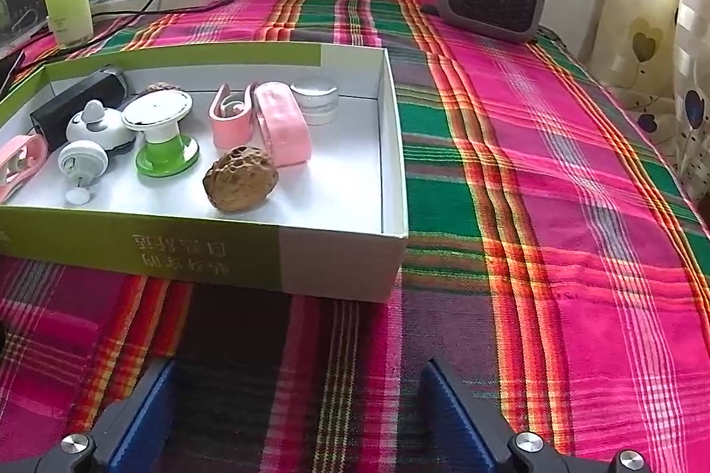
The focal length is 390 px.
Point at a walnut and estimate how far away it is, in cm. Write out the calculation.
Location: (238, 182)
Endpoints: (207, 195), (272, 163)
Apparent span = √((272 − 207)² + (195 − 163)²) = 72 px
Physical span ≈ 2.8 cm
Distance = focal length × physical span / apparent span = 390 × 2.8 / 72 = 15.2 cm
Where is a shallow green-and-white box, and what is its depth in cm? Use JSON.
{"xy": [330, 231], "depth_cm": 10.9}
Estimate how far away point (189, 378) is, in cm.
12.1
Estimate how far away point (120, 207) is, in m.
0.167
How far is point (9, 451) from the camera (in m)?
0.099
